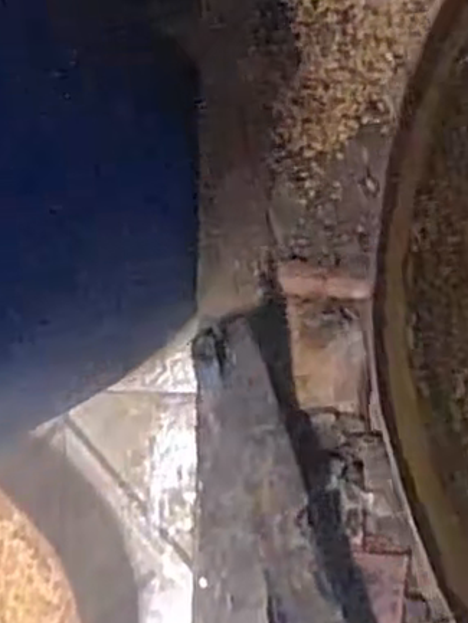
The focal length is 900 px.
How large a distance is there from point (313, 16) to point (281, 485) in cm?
52.4

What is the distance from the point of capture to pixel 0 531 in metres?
1.34

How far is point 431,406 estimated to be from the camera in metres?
0.67

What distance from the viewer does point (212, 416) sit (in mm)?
1046

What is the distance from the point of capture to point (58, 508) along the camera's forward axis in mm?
1327

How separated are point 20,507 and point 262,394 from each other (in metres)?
0.48

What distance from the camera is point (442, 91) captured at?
0.63 meters

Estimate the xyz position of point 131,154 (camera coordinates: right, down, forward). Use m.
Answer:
(-0.115, -0.180, 1.037)

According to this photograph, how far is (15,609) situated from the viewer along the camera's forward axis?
52.73 inches

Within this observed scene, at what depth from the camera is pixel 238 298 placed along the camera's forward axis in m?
1.05

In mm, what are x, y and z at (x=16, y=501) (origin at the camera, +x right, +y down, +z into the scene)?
(-286, 246, 1334)

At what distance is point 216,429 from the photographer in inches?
41.32

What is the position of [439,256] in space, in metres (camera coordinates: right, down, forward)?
(0.151, -0.040, 0.654)

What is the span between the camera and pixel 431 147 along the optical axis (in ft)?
2.11
